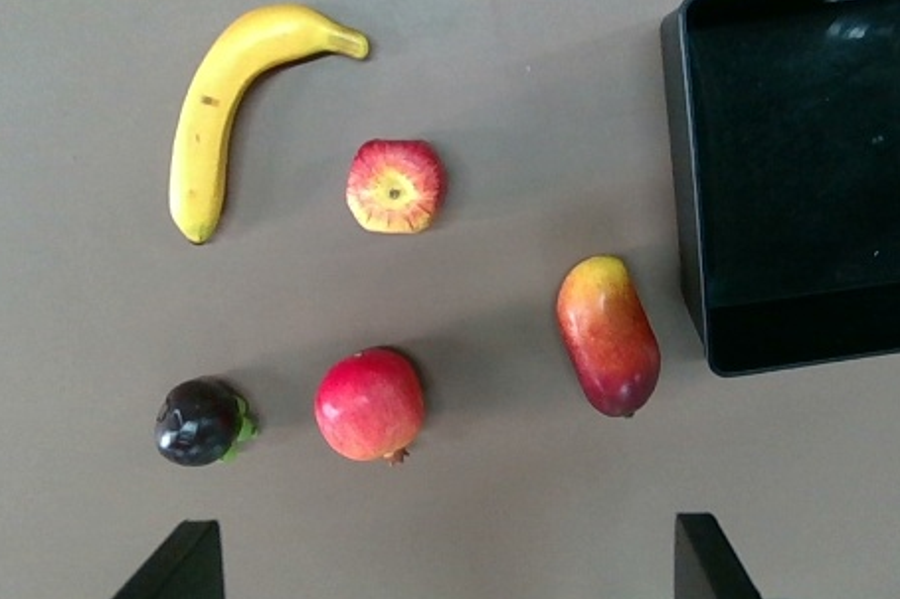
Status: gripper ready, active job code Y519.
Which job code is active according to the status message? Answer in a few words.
Job code Y519

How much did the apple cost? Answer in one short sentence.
I can't tell the apple's price from the photo.

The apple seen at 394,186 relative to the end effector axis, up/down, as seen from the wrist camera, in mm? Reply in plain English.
Go 70 millimetres up.

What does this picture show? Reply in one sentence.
Several pieces of fruit or fruit-like items, including a banana and a red and yellow apple, lie on a plain grey-brown surface beside a black tray.

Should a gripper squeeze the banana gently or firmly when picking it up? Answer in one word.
Gently

